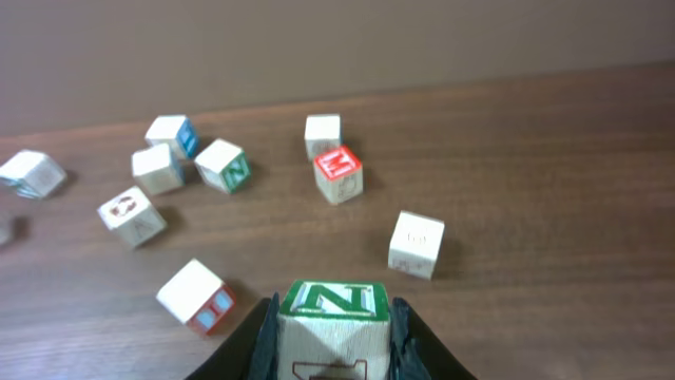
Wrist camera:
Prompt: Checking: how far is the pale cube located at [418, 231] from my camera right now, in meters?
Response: The depth is 0.229 m.

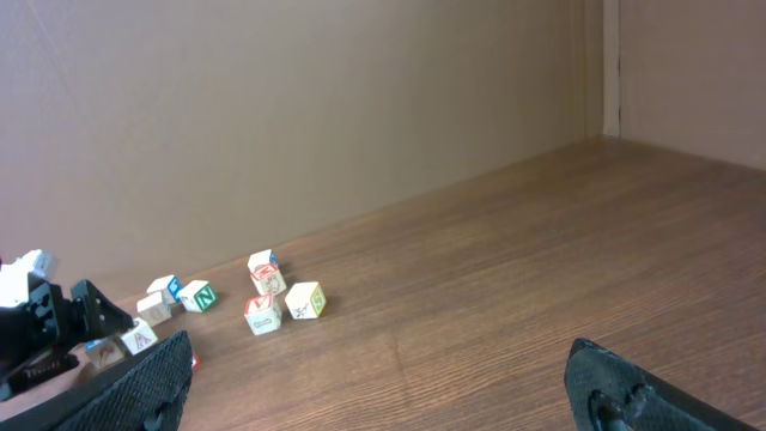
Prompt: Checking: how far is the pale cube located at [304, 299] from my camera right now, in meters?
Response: The depth is 0.424 m.

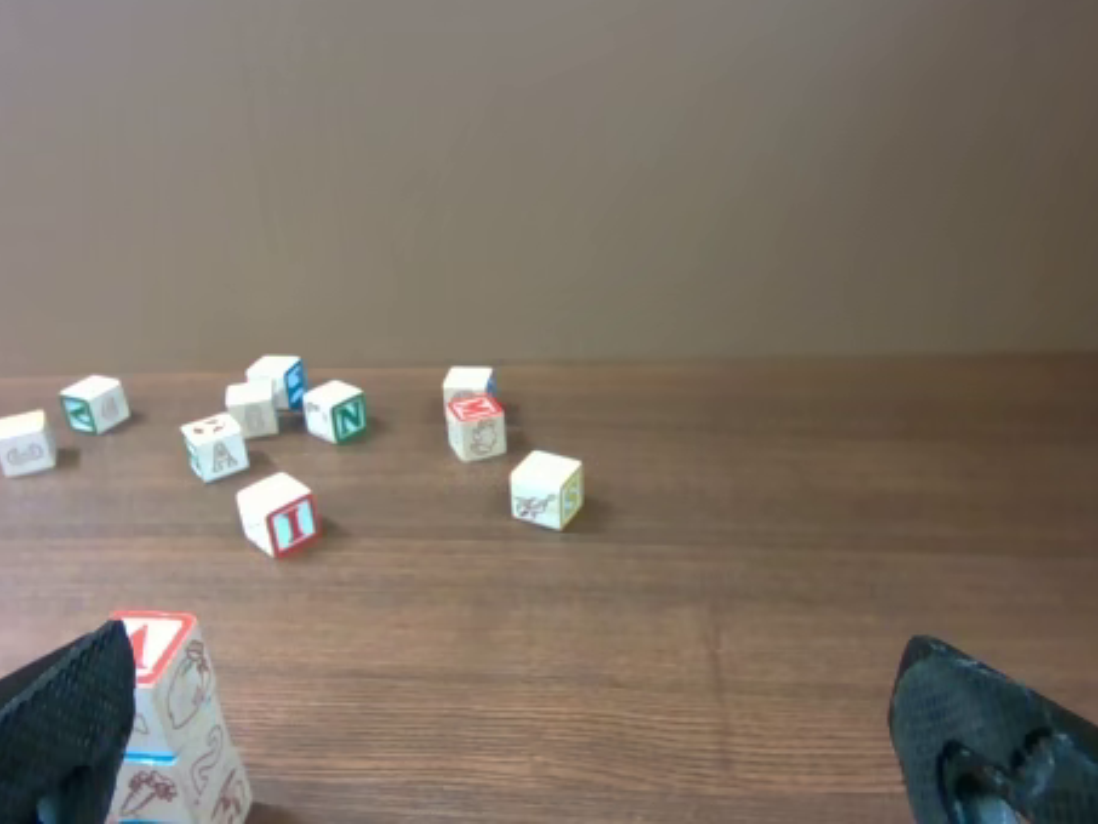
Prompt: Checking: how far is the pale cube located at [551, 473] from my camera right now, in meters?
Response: The depth is 0.431 m.

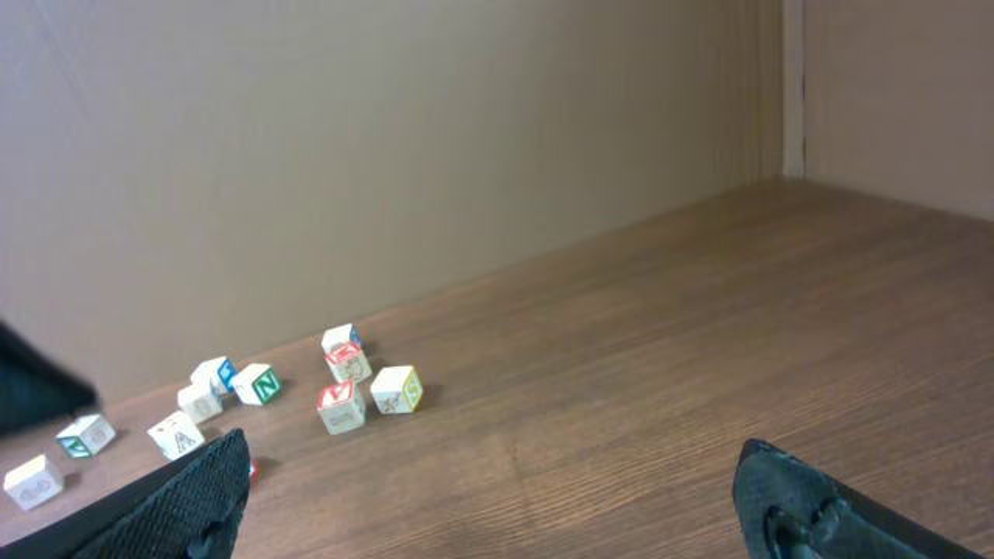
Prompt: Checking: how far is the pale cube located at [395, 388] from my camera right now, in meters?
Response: The depth is 0.423 m.

